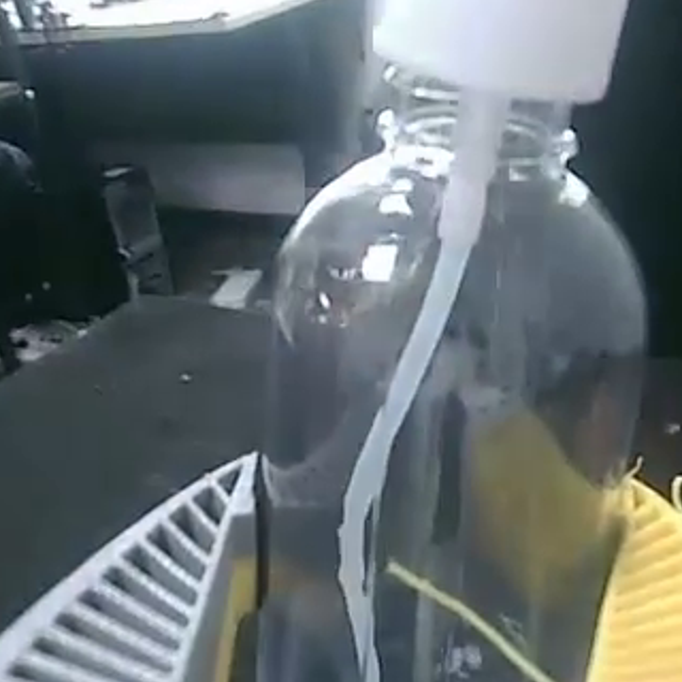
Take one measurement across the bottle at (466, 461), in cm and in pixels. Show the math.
Real span: about 4.0 cm
Edges: (266, 448), (623, 472)
Apparent span = sqrt((623 - 266)^2 + (472 - 448)^2) = 358 px
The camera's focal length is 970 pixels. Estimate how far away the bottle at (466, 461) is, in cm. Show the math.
Depth = focal length * real span / apparent span = 970 * 4.0 / 358 = 10.8 cm
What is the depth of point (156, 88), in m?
2.135
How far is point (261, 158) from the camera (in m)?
2.164
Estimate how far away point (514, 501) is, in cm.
10.0
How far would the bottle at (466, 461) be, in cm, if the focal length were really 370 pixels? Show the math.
Depth = focal length * real span / apparent span = 370 * 4.0 / 358 = 4.1 cm
